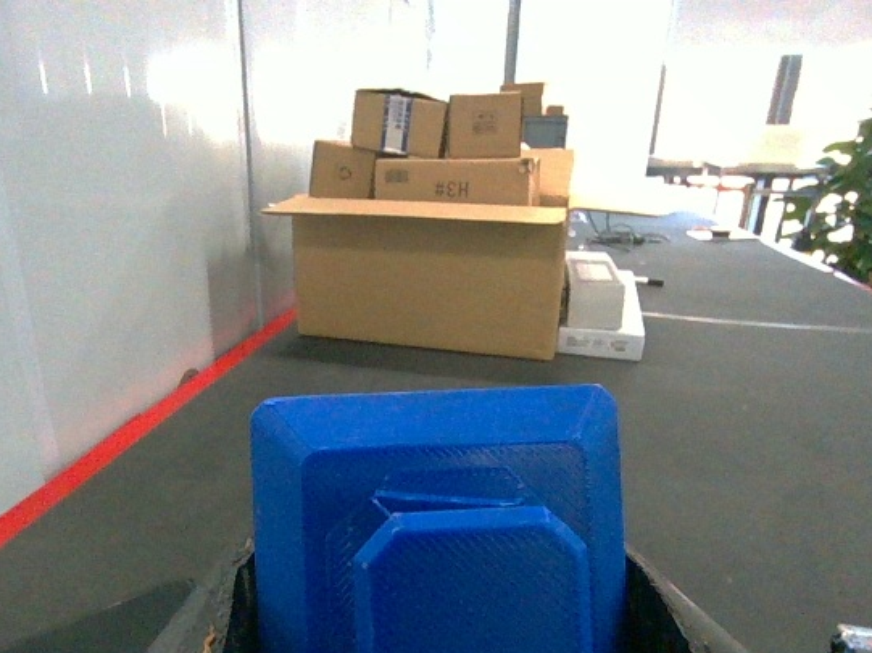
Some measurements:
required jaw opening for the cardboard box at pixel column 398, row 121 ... 10.2 cm
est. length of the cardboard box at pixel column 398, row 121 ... 15.4 cm
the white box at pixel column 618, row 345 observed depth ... 111.2 cm
